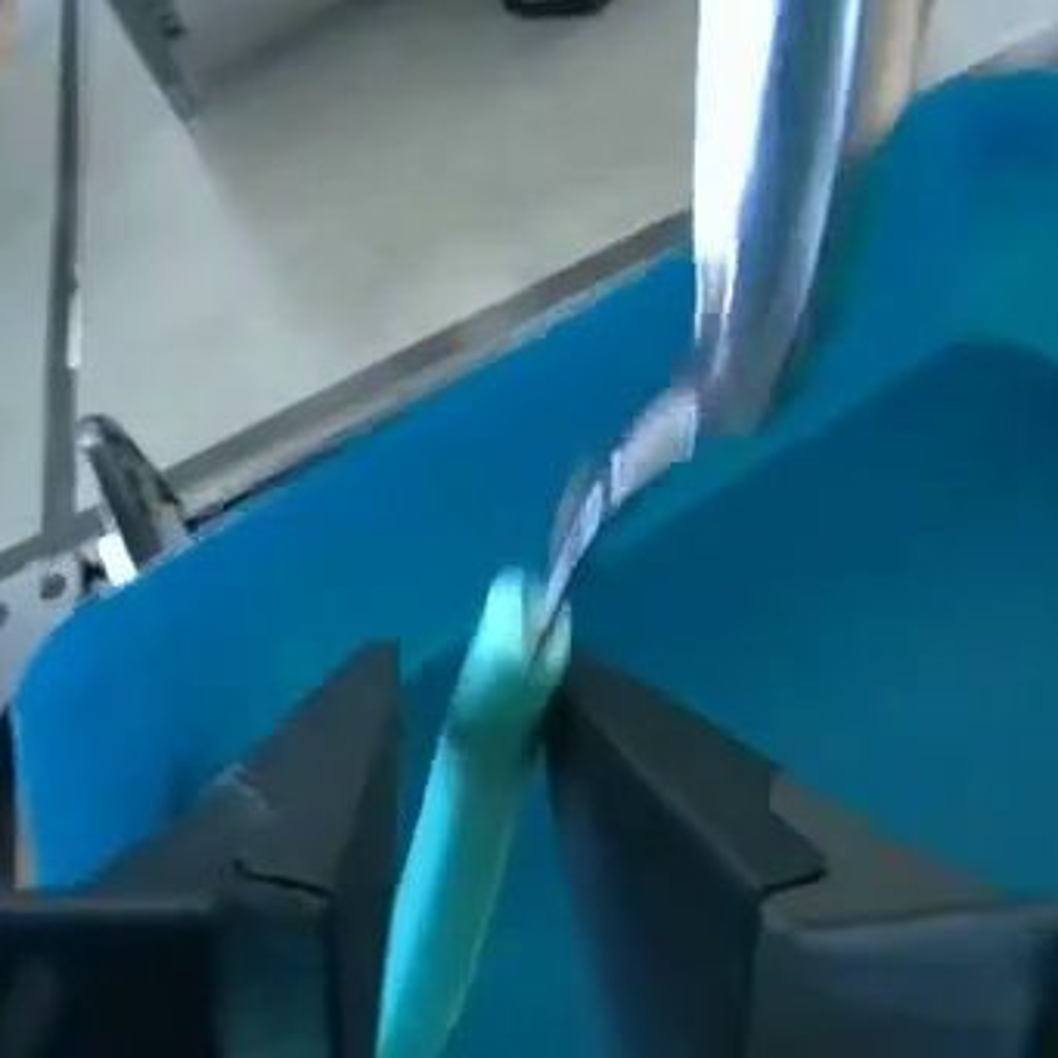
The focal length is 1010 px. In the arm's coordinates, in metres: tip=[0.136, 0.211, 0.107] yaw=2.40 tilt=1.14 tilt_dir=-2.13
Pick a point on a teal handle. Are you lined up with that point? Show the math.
Teal handle: pixel (460, 826)
Where the gripper would land if it went straight down: (473, 684)
Offset right in the image ≈ -0.004 m
Offset up in the image ≈ -0.015 m
Image right, in the arm's axes = (cos(yaw), sin(yaw)) = (cos(2.40), sin(2.40)) = (-0.737, 0.675)
Image up, in the arm's axes = (-sin(yaw), cos(yaw)) = (-0.675, -0.737)
Move = offset right × image right + offset up × image up = -0.004 × (-0.737, 0.675) + (-0.015) × (-0.675, -0.737) = (0.013, 0.008) m
New position = tip + move = (0.136, 0.211) + (0.013, 0.008) = (0.149, 0.219) m
Length of the move = √(0.013² + 0.008²) = 0.015 m
Lined up (within 0.02 m)? 0.015 < 0.02, so yes
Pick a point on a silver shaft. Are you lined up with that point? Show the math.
Silver shaft: pixel (780, 156)
Where the gripper would land if it went straight down: (473, 684)
Offset right in the image ≈ 0.039 m
Offset up in the image ≈ 0.012 m
Image right, in the arm's axes = (cos(yaw), sin(yaw)) = (cos(2.40), sin(2.40)) = (-0.737, 0.675)
Image up, in the arm's axes = (-sin(yaw), cos(yaw)) = (-0.675, -0.737)
Move = offset right × image right + offset up × image up = 0.039 × (-0.737, 0.675) + 0.012 × (-0.675, -0.737) = (-0.037, 0.017) m
New position = tip + move = (0.136, 0.211) + (-0.037, 0.017) = (0.099, 0.228) m
Length of the move = √((-0.037)² + 0.017²) = 0.041 m
Lined up (within 0.02 m)? 0.041 ≥ 0.02, so no
